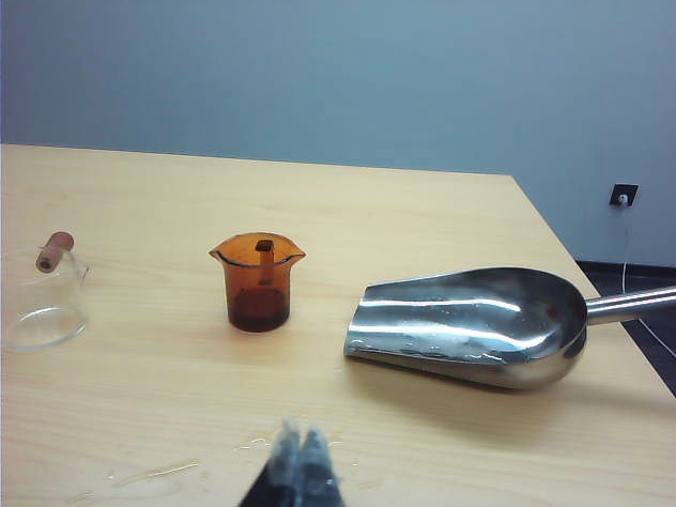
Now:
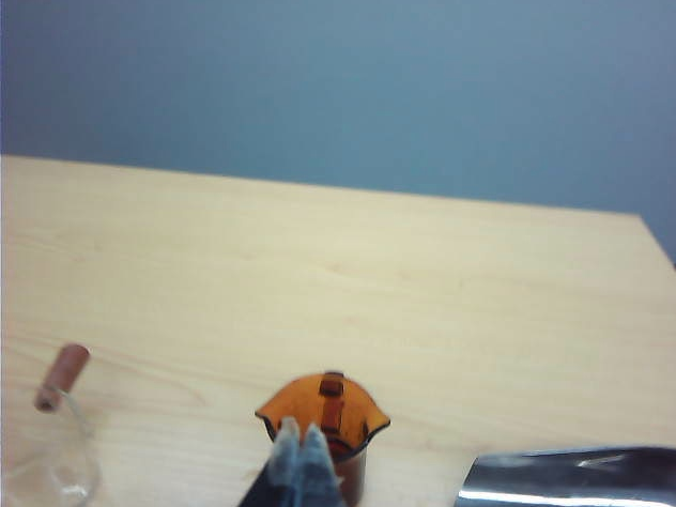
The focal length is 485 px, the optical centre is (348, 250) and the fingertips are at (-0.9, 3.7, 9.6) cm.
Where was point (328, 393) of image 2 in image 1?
[263, 248]
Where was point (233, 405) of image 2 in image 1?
[189, 281]
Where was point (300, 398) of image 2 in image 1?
[242, 251]
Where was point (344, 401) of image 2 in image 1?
[274, 251]
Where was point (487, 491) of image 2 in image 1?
[376, 301]
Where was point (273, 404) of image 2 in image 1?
[223, 247]
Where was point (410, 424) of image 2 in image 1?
[324, 285]
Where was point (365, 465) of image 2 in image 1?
[289, 285]
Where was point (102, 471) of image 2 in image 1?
[89, 315]
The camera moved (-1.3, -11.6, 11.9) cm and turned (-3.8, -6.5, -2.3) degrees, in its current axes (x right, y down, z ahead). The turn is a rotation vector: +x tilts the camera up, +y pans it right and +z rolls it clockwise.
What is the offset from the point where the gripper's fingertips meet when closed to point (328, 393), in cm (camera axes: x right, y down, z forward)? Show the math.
In image 1: (263, 248)
Lens distortion: small
Corrected for the turn = (263, 248) rotated by (3.8, 6.5, 2.3) degrees = (319, 214)
Shift in y = 214 - 393 = -179 px
Pixels from centre = 214 - 250 = -36 px
Depth = (focal length * move down - pixels from centre * move ahead) / shift = (485 * (-11.6) - (-36) * 11.9) / (-179) = (-5626 - (-428.4)) / (-179) = -5197.6 / (-179) = 29.0 cm
Right of the camera = (x - centre x) * depth / focal length = (328 - 348) * 29.0 / 485 = -1.2 cm
Down from the camera = (y - centre y) * depth / focal length = (393 - 250) * 29.0 / 485 = 8.6 cm
Offset = (right, down, depth) - fingertips = (-1.2, 8.6, 29.0) - (-0.9, 3.7, 9.6) = (-0.3, 4.9, 19.4) cm
Between the fingers? no
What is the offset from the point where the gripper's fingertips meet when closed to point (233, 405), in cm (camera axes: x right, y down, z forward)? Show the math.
In image 1: (189, 281)
Lens distortion: small
Corrected for the turn = (189, 281) rotated by (3.8, 6.5, 2.3) degrees = (248, 243)
Shift in y = 243 - 405 = -162 px
Pixels from centre = 243 - 250 = -7 px
Depth = (focal length * move down - pixels from centre * move ahead) / shift = (485 * (-11.6) - (-7) * 11.9) / (-162) = (-5626 - (-83.3)) / (-162) = -5542.7 / (-162) = 34.2 cm
Right of the camera = (x - centre x) * depth / focal length = (233 - 348) * 34.2 / 485 = -8.1 cm
Down from the camera = (y - centre y) * depth / focal length = (405 - 250) * 34.2 / 485 = 10.9 cm
Offset = (right, down, depth) - fingertips = (-8.1, 10.9, 34.2) - (-0.9, 3.7, 9.6) = (-7.2, 7.2, 24.6) cm
Between the fingers? no
